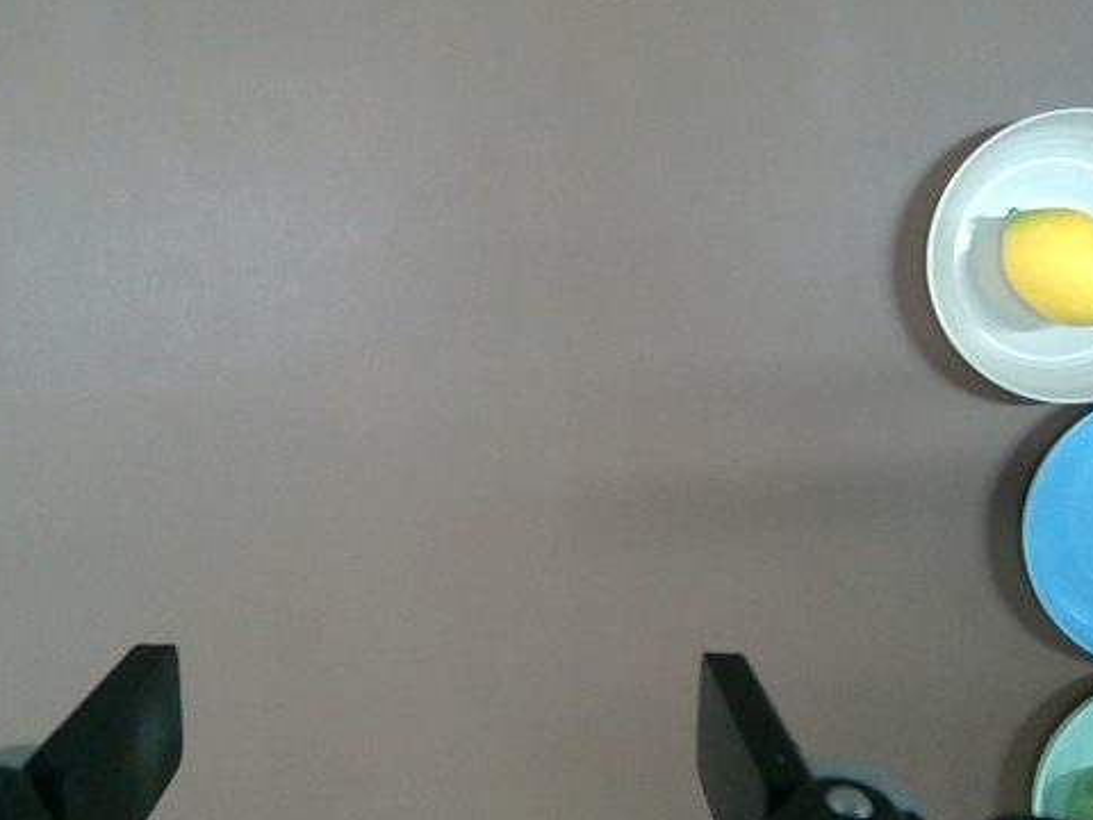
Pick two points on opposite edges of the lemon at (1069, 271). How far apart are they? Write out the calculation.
True size ≈ 7.1 cm
Opposite edges: (1069, 210), (1069, 324)
Size in the image = 324 - 210 = 114 px
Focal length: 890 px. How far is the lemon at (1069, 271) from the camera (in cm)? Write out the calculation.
Depth = focal length × true size / size in the image = 890 × 7.1 / 114 = 55.4 cm
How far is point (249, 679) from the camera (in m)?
0.641
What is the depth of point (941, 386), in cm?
62.1
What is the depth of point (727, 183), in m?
0.613
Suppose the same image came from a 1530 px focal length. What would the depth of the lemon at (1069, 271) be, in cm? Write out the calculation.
Depth = focal length × true size / size in the image = 1530 × 7.1 / 114 = 95.3 cm
